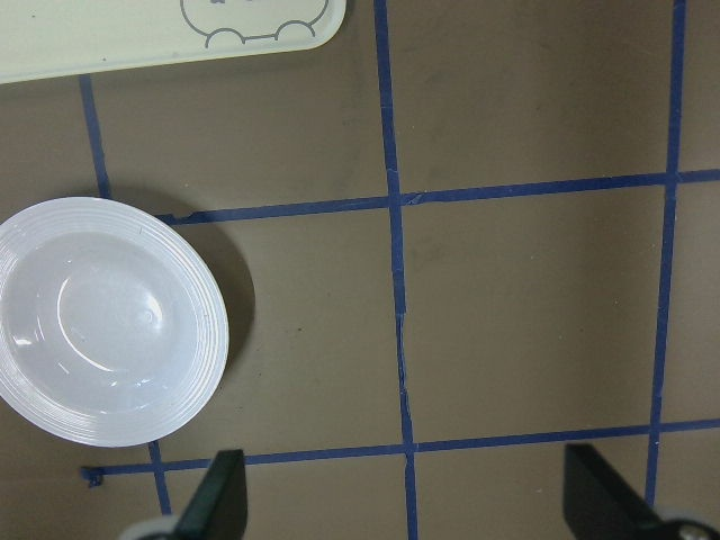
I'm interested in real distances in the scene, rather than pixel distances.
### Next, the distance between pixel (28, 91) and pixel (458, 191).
Just about 36.6 cm.

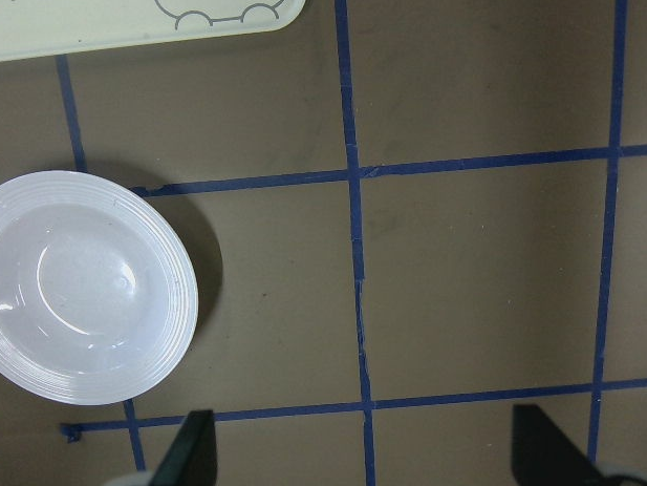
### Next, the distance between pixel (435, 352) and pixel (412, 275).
Just about 8.5 cm.

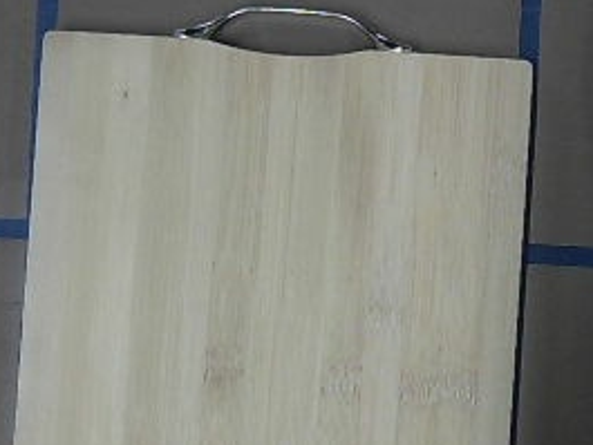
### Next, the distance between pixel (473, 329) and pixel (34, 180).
Just about 23.1 cm.

